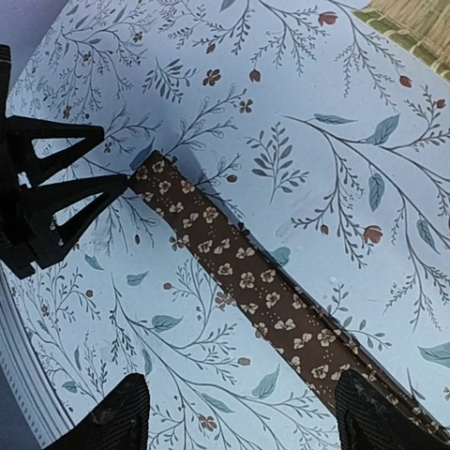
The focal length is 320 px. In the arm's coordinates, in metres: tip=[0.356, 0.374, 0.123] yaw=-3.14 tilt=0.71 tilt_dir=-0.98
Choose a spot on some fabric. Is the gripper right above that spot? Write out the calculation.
Fabric: pixel (312, 342)
Going straight down, the gripper lands at: (314, 326)
Error right in the picture ≈ -0.001 m
Error up in the picture ≈ -0.010 m
Picture right, in the arm's axes = (cos(yaw), sin(yaw)) = (cos(-3.14), sin(-3.14)) = (-1.000, -0.002)
Picture up, in the arm's axes = (-sin(yaw), cos(yaw)) = (0.002, -1.000)
Move = error right × picture right + error up × picture up = -0.001 × (-1.000, -0.002) + (-0.010) × (0.002, -1.000) = (0.001, 0.010) m
Goal = tip + move = (0.356, 0.374) + (0.001, 0.010) = (0.357, 0.384) m
Length of the move = √(0.001² + 0.010²) = 0.010 m
Lined up (within 0.02 m)? 0.010 < 0.02, so yes
